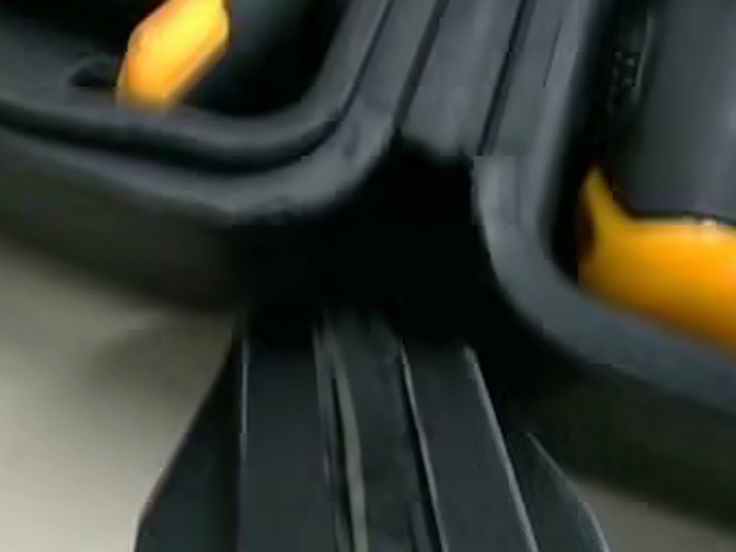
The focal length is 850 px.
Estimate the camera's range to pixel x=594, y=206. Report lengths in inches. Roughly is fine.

3

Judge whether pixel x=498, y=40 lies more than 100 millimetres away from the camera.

Nope.

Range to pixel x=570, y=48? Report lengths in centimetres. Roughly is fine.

8

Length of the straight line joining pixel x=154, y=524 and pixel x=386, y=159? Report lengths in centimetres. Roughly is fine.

4

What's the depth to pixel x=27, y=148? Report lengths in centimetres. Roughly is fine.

7

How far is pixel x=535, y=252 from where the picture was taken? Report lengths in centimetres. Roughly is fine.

7

